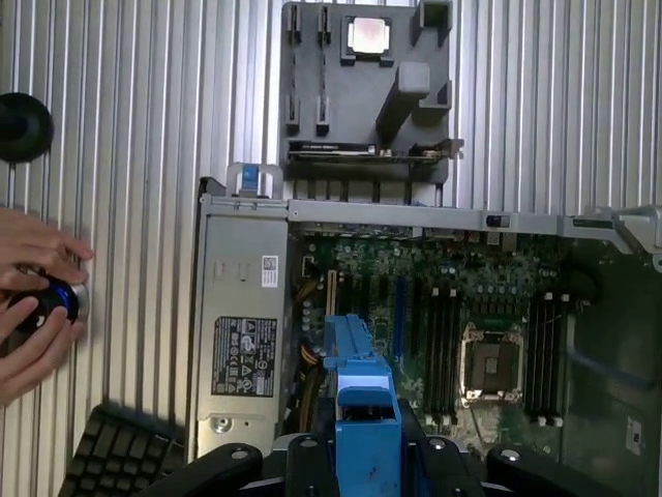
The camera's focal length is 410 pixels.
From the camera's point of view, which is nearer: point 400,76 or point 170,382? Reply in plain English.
Point 400,76 is closer to the camera.
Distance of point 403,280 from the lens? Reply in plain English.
Approximately 479 mm.
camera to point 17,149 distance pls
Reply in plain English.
Looks like 476 mm.
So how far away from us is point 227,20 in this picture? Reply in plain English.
Roughly 498 mm from the viewpoint.
